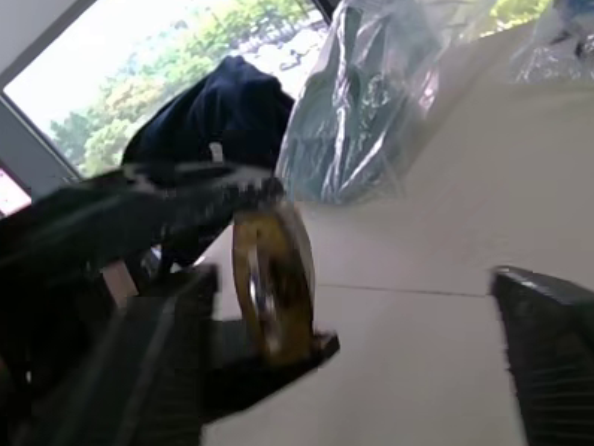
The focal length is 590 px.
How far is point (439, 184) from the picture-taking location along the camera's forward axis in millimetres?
456

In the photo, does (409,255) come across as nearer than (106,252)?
No

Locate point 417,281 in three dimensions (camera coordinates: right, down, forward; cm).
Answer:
(7.9, 3.8, 38.1)

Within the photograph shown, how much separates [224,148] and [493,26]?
52.4 centimetres

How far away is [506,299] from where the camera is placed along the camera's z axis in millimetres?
99

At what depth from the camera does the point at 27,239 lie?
4.88 inches

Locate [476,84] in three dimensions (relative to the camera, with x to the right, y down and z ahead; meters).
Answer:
(0.163, -0.125, 0.532)

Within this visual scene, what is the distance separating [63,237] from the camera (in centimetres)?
12.1

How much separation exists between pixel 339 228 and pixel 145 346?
0.438m

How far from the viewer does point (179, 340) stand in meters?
0.079

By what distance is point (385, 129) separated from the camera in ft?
1.682

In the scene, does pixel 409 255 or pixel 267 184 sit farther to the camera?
pixel 409 255

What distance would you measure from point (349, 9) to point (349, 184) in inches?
7.03

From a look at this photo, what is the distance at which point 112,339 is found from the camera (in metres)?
0.073

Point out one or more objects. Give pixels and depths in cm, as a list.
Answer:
- padlock (275,279): 12.6 cm

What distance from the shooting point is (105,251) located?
0.123 m

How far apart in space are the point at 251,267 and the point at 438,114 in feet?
1.448

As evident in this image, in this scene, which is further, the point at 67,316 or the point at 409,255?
the point at 409,255
